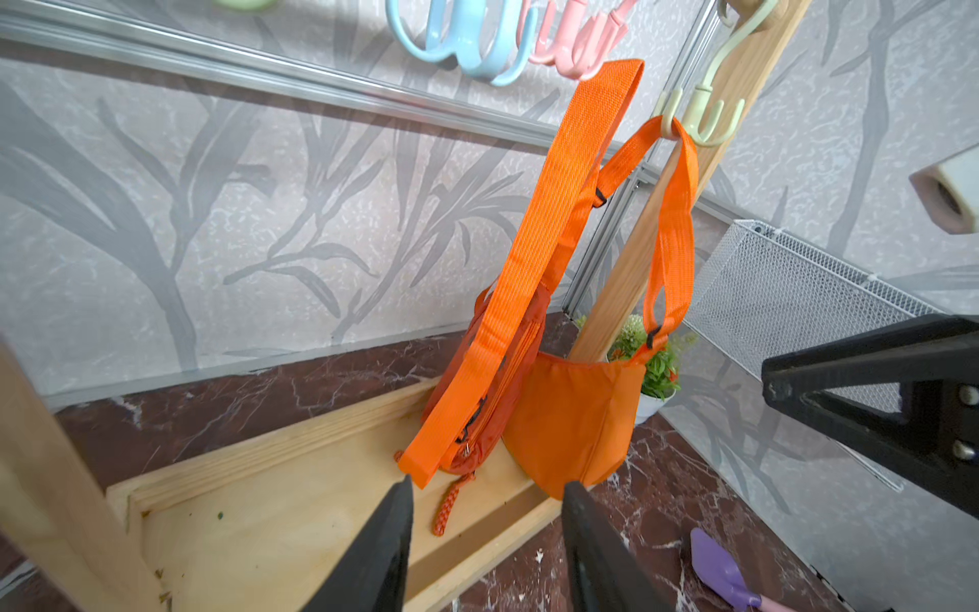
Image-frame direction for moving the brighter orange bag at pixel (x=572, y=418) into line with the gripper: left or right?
Left
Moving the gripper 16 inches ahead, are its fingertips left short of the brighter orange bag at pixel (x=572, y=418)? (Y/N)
N
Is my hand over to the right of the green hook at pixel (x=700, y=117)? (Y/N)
N
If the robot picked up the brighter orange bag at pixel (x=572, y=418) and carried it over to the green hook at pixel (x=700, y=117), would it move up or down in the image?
Up
